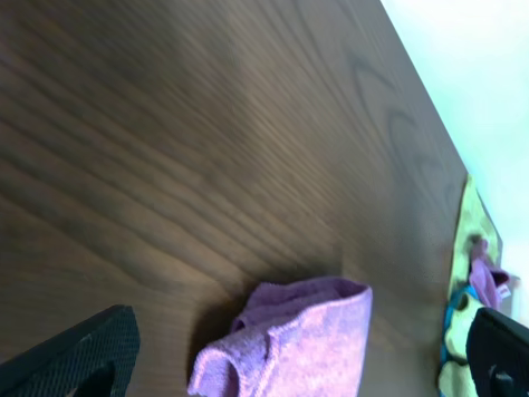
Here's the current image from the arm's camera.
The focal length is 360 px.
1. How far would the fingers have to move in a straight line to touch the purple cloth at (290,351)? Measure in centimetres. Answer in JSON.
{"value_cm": 14.1}
